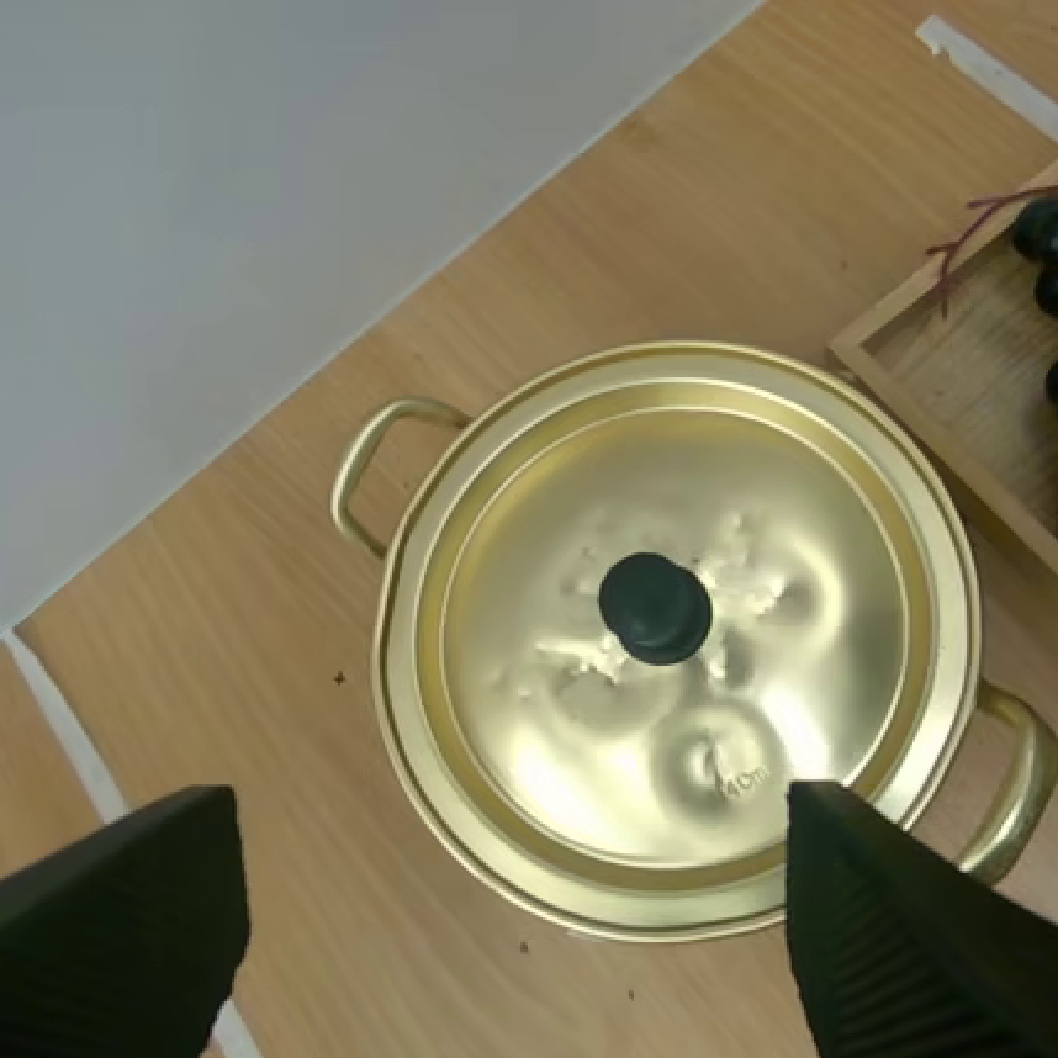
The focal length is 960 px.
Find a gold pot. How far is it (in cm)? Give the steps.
Pixel: (600, 711)
Endpoints: (378, 711), (974, 577)
Apparent span = sqrt((974 - 378)^2 + (711 - 577)^2) = 611 px
Physical span ≈ 17.0 cm
Depth = focal length * physical span / apparent span = 960 * 17.0 / 611 = 26.7 cm
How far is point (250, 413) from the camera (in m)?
0.403
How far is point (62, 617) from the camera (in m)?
0.406
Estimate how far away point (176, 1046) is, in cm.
9.8
